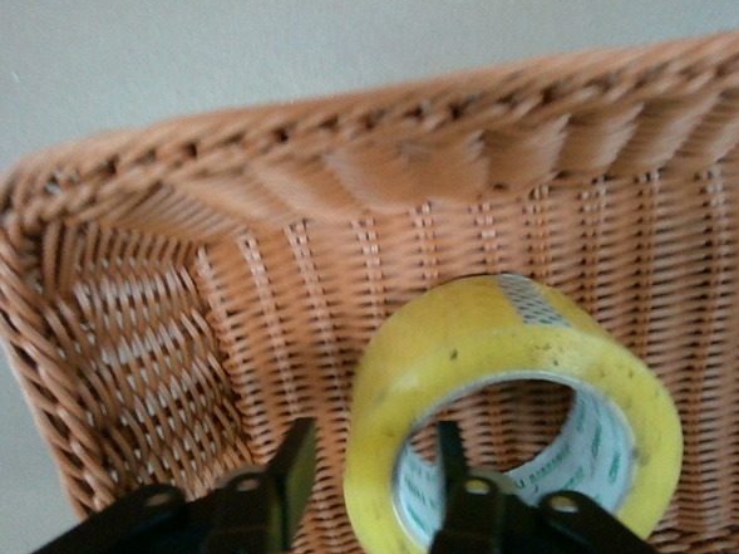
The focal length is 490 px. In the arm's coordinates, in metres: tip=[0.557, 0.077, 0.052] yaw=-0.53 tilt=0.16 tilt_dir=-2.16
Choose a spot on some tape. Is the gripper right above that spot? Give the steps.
Tape: pixel (474, 332)
Spot straight below the gripper: (374, 464)
Gap right in the picture ≈ 0.032 m
Gap up in the picture ≈ 0.048 m
Picture right, in the arm's axes = (cos(yaw), sin(yaw)) = (cos(-0.53), sin(-0.53)) = (0.863, -0.506)
Picture up, in the arm's axes = (-sin(yaw), cos(yaw)) = (0.506, 0.863)
Move = gap right × picture right + gap up × picture up = 0.032 × (0.863, -0.506) + 0.048 × (0.506, 0.863) = (0.052, 0.025) m
Target = tip + move = (0.557, 0.077) + (0.052, 0.025) = (0.609, 0.102) m
Distance to move = √(0.052² + 0.025²) = 0.058 m
Lined up (within 0.02 m)? 0.058 ≥ 0.02, so no
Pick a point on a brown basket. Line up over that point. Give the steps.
Brown basket: pixel (205, 268)
Spot straight below the gripper: (374, 464)
Gap right in the picture ≈ -0.068 m
Gap up in the picture ≈ 0.060 m
Picture right, in the arm's axes = (cos(yaw), sin(yaw)) = (cos(-0.53), sin(-0.53)) = (0.863, -0.506)
Picture up, in the arm's axes = (-sin(yaw), cos(yaw)) = (0.506, 0.863)
Move = gap right × picture right + gap up × picture up = -0.068 × (0.863, -0.506) + 0.060 × (0.506, 0.863) = (-0.028, 0.086) m
Target = tip + move = (0.557, 0.077) + (-0.028, 0.086) = (0.529, 0.163) m
Distance to move = √((-0.028)² + 0.086²) = 0.090 m
Lined up before the move (within 0.02 m)? 0.090 ≥ 0.02, so no
